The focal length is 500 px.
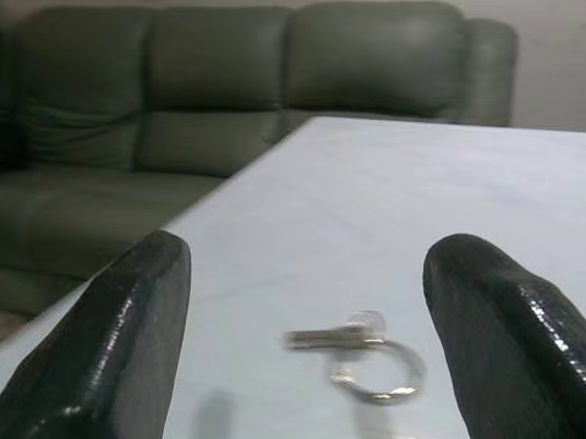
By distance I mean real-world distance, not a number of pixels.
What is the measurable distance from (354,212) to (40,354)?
37.9 centimetres

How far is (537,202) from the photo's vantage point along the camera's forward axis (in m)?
0.47

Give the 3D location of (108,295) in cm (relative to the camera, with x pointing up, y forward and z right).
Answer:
(-1.1, 7.1, -2.7)

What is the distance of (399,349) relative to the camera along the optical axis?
0.779 ft

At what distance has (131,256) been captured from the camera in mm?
86

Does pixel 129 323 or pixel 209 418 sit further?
pixel 209 418

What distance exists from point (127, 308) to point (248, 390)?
151 mm

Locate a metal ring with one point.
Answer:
[357, 352]

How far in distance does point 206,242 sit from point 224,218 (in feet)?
0.17

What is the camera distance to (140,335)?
6.6 cm

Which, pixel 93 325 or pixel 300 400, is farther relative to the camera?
pixel 300 400

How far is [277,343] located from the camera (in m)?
0.24

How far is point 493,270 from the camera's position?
0.08 metres

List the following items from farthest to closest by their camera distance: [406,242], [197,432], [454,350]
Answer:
[406,242]
[197,432]
[454,350]

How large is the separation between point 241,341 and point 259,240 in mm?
132

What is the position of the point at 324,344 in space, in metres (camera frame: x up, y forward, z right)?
(-0.060, 0.237, 0.015)

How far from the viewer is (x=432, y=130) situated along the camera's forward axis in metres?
0.81

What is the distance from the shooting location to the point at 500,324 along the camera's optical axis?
72 millimetres
